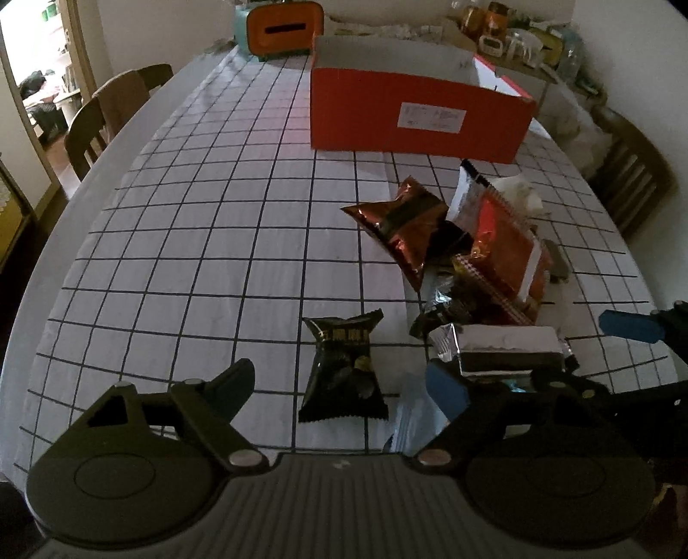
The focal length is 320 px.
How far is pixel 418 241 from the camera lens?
23.4 cm

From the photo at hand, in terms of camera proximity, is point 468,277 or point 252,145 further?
point 252,145

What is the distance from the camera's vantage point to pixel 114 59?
2.554 feet

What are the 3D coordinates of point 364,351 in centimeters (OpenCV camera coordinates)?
(1.5, 4.0, 19.4)

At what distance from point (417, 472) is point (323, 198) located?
29.2 cm

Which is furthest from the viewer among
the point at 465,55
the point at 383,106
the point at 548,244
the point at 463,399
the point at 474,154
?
the point at 465,55

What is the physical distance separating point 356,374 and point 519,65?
1063mm

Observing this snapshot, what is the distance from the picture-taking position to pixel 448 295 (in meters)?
0.212

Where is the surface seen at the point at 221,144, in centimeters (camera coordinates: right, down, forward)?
(-15.7, -18.6, 37.5)

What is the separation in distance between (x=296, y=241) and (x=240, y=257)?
0.170 ft

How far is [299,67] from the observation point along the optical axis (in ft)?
1.852

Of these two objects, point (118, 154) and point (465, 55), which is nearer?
point (118, 154)

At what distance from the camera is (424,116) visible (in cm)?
32.4

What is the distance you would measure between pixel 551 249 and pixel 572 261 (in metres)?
0.037

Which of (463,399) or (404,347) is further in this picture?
(404,347)

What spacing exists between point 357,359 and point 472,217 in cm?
15.5

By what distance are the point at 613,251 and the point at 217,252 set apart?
46.5 centimetres

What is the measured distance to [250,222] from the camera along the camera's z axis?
0.294 meters

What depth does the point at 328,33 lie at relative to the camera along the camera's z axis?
28.41 inches

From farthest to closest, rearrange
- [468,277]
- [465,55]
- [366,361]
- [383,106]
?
[465,55], [383,106], [468,277], [366,361]

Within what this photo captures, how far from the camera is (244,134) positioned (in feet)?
1.282

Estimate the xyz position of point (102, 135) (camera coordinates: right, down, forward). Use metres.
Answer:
(-0.573, -0.361, 0.552)

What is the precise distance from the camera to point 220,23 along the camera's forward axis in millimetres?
783
